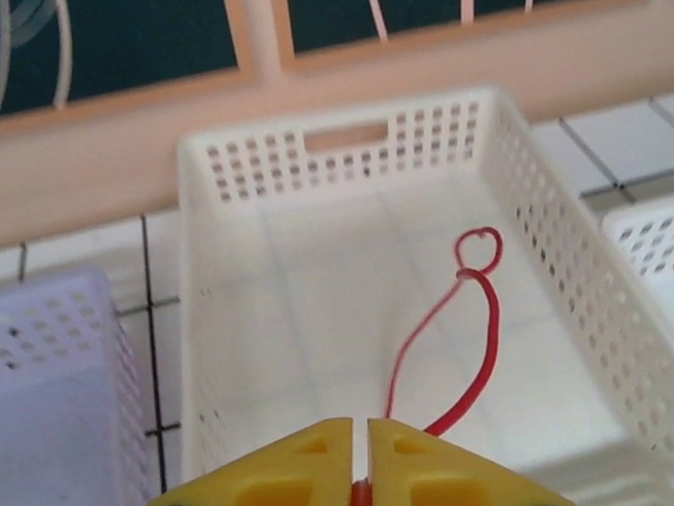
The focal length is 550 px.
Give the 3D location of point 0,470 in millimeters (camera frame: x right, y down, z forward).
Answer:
(-205, 133, 335)

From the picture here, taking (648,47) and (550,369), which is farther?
(648,47)

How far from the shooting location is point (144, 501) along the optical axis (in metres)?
0.29

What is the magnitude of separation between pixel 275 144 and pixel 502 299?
0.21 metres

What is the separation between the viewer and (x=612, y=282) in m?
0.32

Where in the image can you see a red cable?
(495, 325)

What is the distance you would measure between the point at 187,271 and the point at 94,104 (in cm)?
16.5

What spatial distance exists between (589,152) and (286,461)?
0.49 m

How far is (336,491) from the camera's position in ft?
0.22

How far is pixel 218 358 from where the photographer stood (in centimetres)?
36.0

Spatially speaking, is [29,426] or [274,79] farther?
[274,79]

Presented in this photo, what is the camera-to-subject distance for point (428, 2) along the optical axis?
1.357 feet

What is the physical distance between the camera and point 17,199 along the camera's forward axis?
1.433ft

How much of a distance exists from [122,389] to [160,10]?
245 mm

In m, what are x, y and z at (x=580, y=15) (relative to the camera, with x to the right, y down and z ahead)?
(0.210, -0.204, 0.462)

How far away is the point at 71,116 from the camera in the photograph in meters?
0.40

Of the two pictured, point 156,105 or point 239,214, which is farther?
point 239,214

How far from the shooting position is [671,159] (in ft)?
1.57
